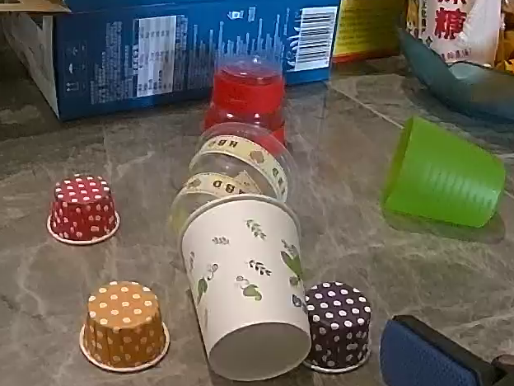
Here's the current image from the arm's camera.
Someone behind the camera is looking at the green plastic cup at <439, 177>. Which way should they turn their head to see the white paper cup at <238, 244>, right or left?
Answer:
left
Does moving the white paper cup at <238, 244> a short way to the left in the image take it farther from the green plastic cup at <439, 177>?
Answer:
yes
